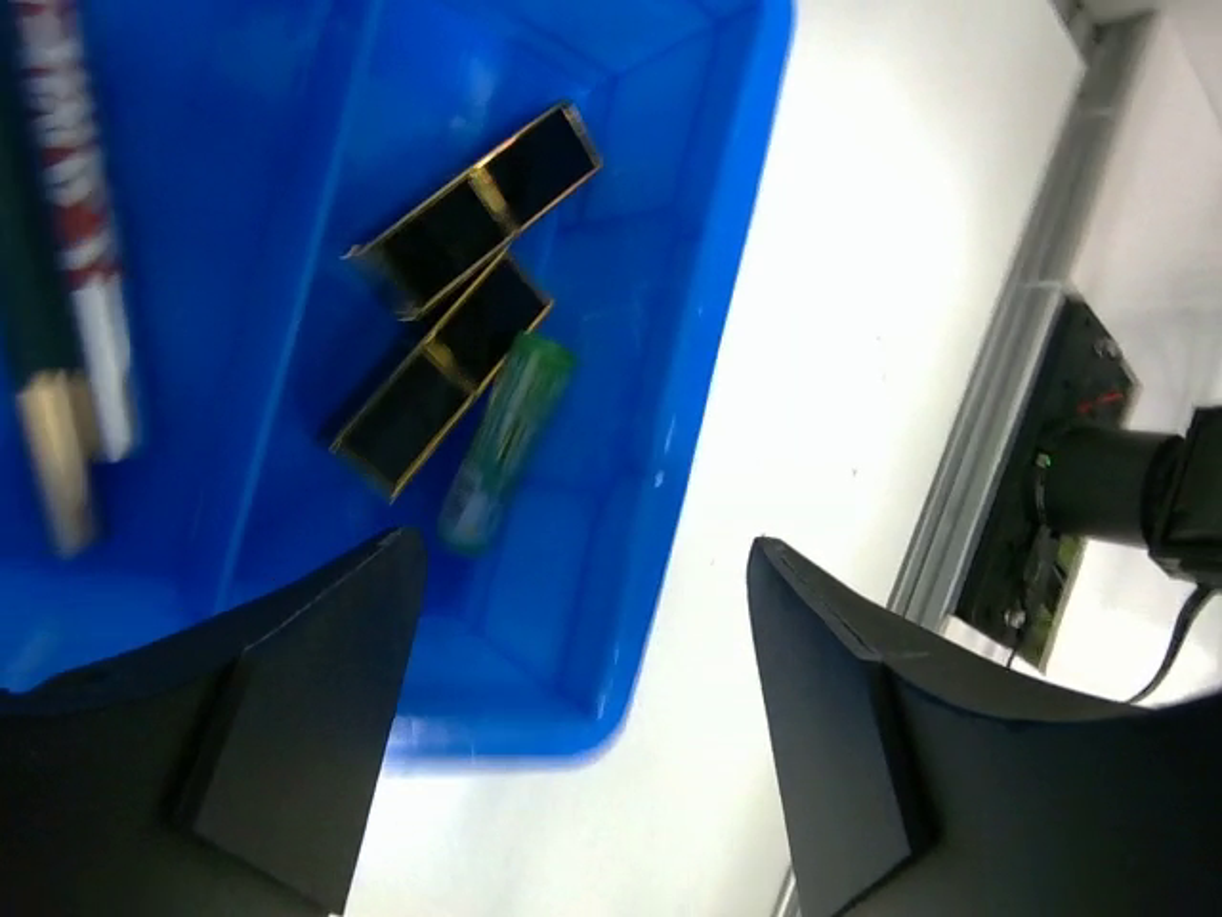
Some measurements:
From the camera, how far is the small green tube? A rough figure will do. Approximately 215 millimeters
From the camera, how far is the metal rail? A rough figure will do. Approximately 407 millimeters
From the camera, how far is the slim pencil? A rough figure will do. Approximately 163 millimeters
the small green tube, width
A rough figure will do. Approximately 16 millimeters
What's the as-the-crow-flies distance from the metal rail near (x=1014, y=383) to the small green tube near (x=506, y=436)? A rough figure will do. Approximately 318 millimeters
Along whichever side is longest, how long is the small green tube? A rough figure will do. Approximately 68 millimeters
